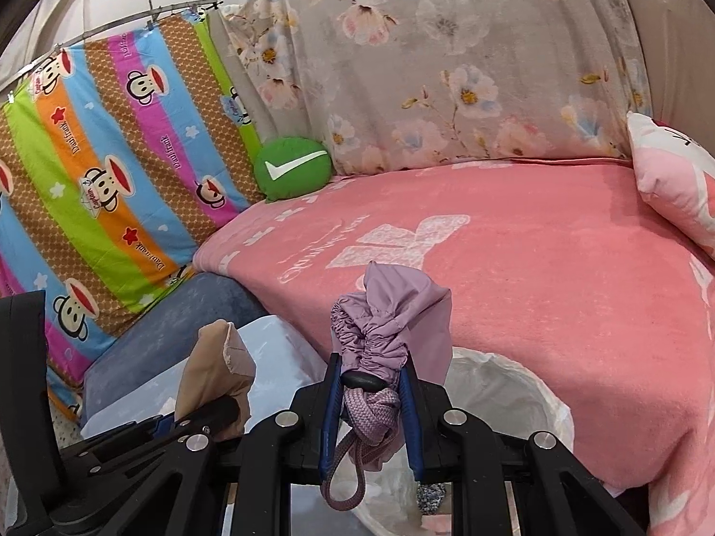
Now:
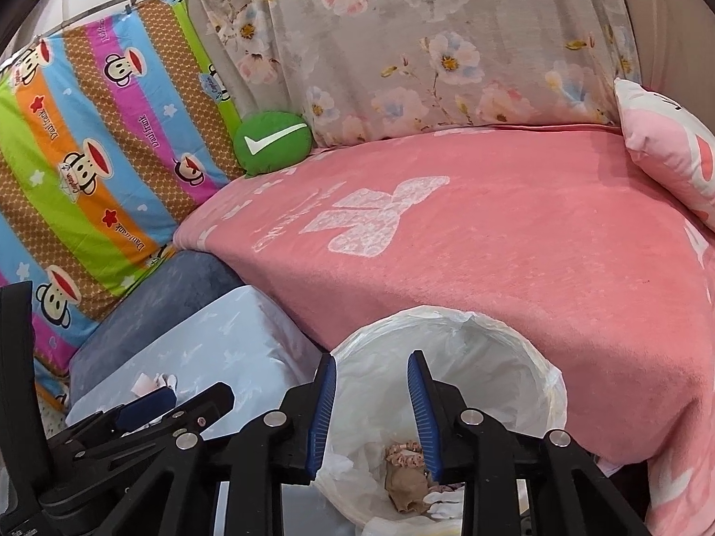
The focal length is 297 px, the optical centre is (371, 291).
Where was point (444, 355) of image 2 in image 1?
[464, 389]
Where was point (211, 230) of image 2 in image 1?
[233, 256]
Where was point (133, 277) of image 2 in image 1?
[152, 295]
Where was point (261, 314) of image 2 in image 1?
[289, 346]
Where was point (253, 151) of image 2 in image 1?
[274, 176]
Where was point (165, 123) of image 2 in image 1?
[186, 145]
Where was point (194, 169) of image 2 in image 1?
[215, 192]
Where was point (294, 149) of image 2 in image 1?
[315, 176]
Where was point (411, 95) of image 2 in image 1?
[431, 127]
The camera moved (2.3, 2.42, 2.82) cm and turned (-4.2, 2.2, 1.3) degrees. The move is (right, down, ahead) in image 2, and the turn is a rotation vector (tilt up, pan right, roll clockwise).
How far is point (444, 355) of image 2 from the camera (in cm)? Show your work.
In image 1: (464, 389)
Lens distortion: too large to triangulate
Depth ~ 36.3 cm
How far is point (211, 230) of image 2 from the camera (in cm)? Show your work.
In image 1: (233, 256)
Lens distortion: too large to triangulate
Depth ~ 80.0 cm
